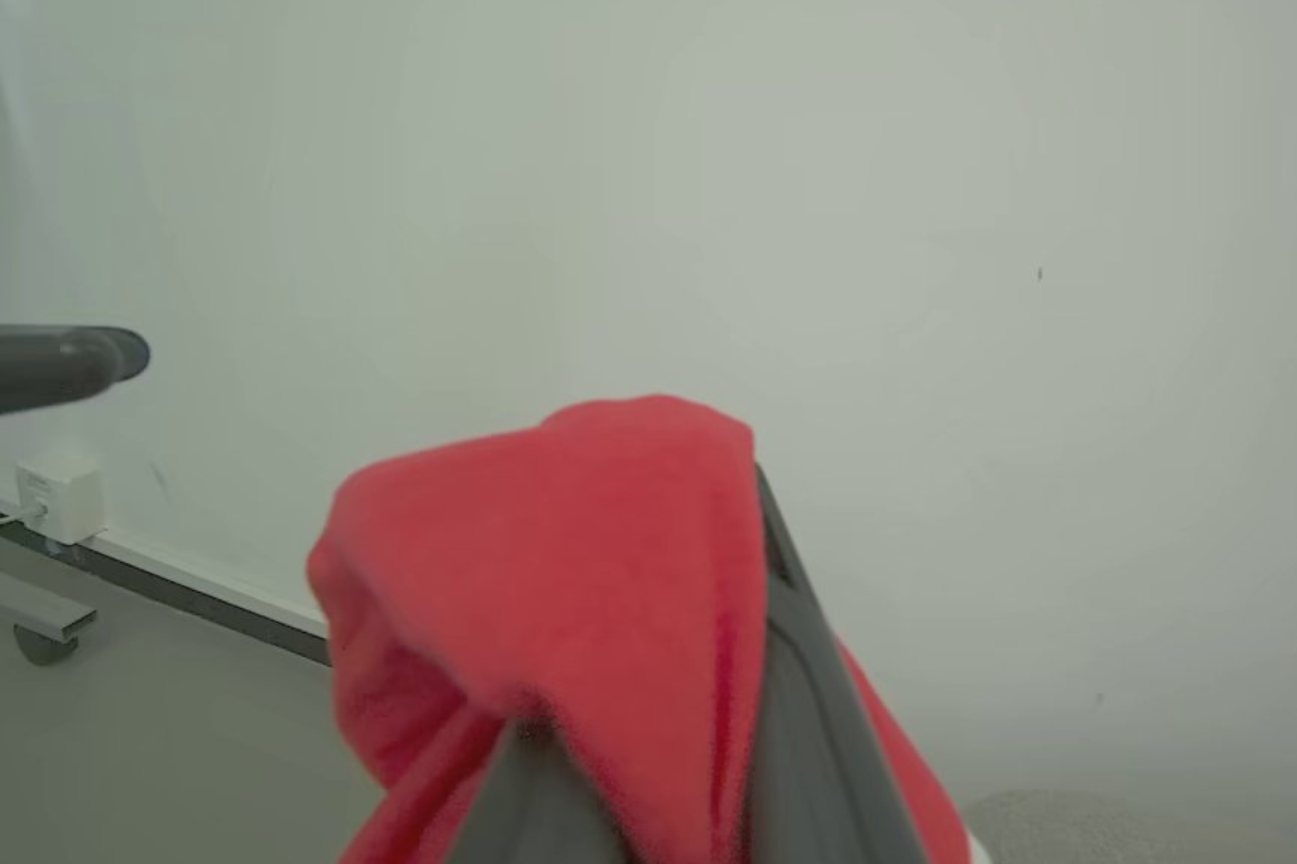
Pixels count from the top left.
The span of the wall socket from edge to edge is 10.2 cm.
As far as I can tell, the wall socket is 86.1 cm from the camera.
